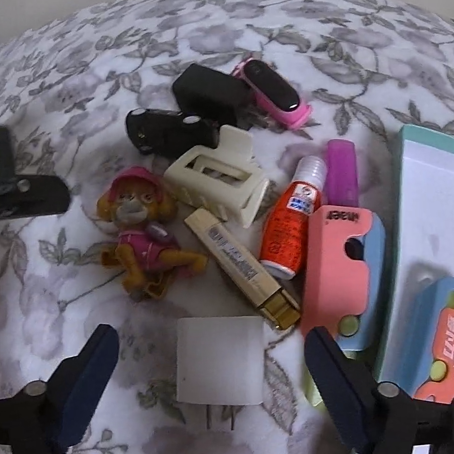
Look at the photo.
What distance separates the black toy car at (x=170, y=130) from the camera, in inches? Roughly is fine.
7
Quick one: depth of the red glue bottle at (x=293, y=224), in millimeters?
151
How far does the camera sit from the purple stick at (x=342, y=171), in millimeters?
166
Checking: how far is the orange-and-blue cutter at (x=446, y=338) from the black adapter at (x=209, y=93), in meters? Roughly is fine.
0.20
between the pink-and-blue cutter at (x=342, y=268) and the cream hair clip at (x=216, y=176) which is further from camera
cream hair clip
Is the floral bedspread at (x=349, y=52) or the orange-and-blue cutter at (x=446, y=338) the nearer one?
orange-and-blue cutter
